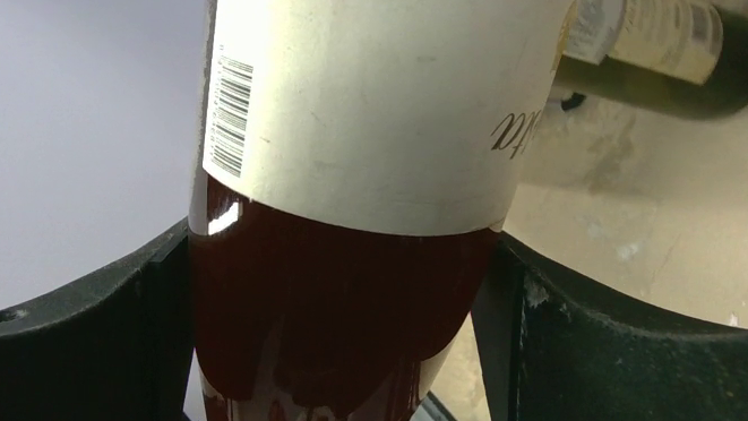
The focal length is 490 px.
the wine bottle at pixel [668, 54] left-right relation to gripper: right
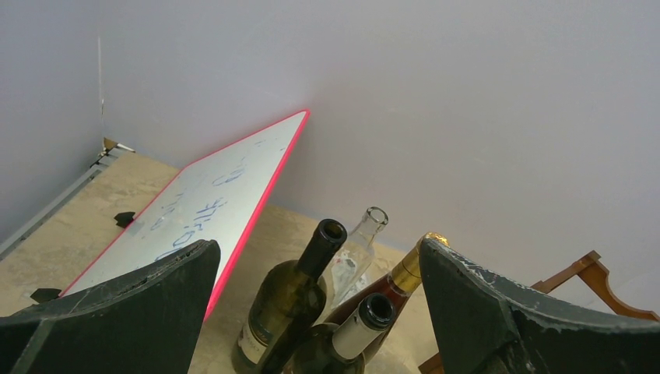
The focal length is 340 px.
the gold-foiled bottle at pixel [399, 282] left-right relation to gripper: right
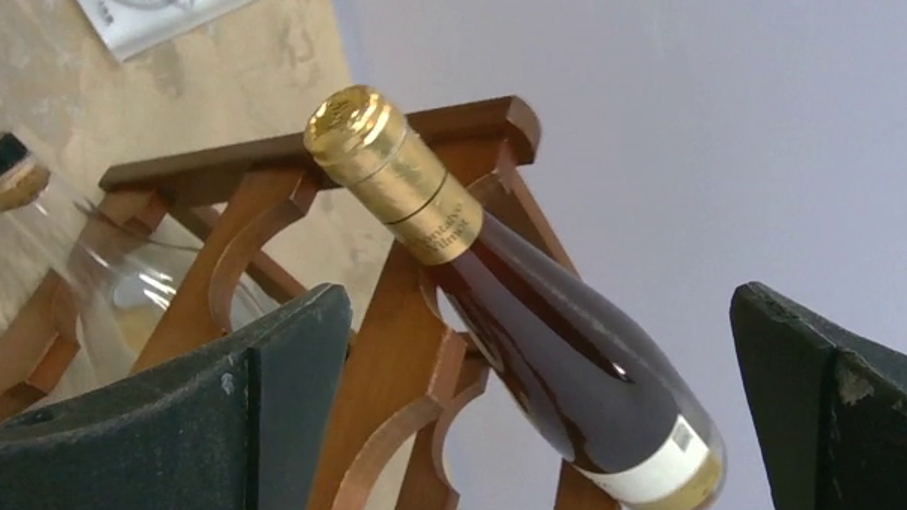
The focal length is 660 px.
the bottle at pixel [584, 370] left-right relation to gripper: right
